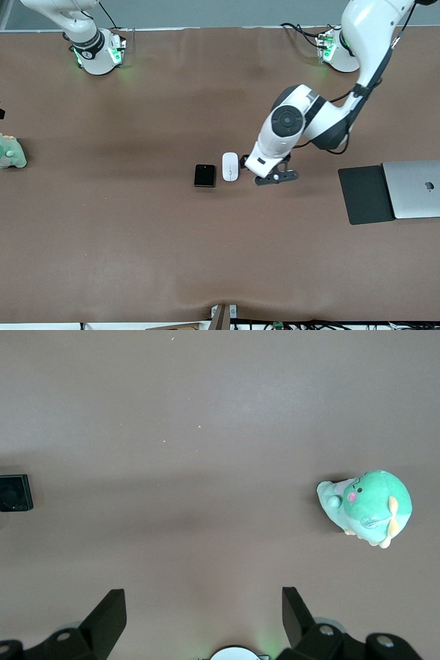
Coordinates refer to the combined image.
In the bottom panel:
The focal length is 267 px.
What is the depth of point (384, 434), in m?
0.559
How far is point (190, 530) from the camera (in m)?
0.622
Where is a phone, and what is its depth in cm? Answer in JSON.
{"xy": [16, 493], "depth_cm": 59.3}
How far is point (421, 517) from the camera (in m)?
0.604
